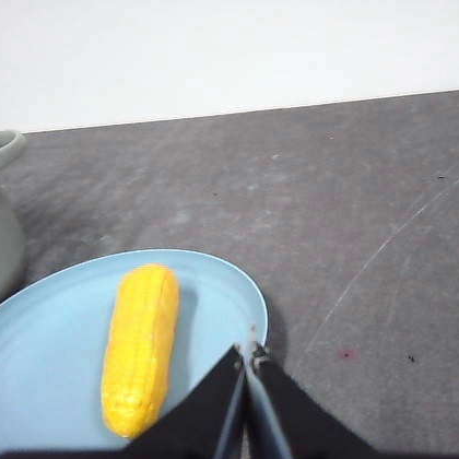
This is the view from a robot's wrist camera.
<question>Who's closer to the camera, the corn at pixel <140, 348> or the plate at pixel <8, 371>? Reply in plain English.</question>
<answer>Depth-wise, of the corn at pixel <140, 348> and the plate at pixel <8, 371>, the nearer is the corn.</answer>
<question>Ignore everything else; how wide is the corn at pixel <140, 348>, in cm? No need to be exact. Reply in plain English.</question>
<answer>A grasp on the corn at pixel <140, 348> requires a jaw opening of about 4 centimetres.</answer>
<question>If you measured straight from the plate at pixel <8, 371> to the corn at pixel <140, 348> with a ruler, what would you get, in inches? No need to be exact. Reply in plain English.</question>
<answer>Taking depth into account, the plate at pixel <8, 371> and the corn at pixel <140, 348> are 4 inches apart.</answer>
